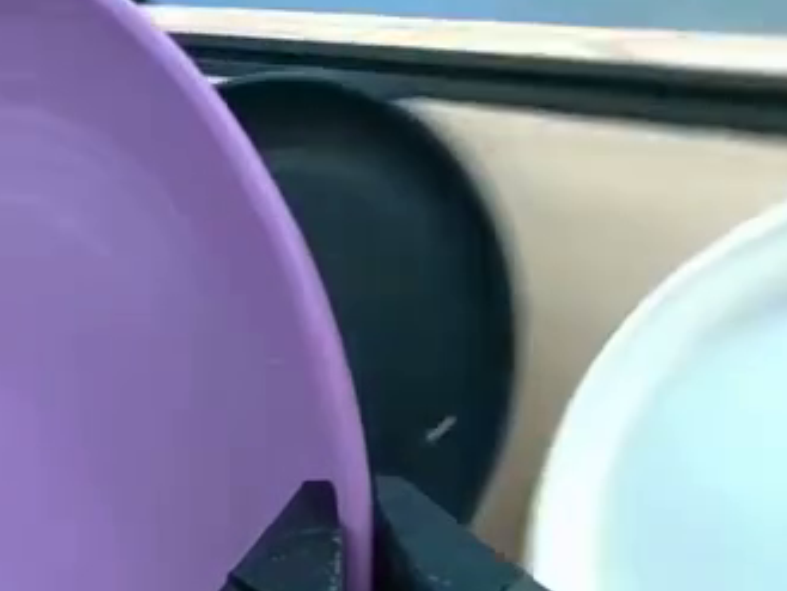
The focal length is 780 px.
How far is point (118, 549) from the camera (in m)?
0.139
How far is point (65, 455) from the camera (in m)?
0.147
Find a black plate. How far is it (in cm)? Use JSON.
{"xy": [398, 262], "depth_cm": 24.3}
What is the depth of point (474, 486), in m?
0.215
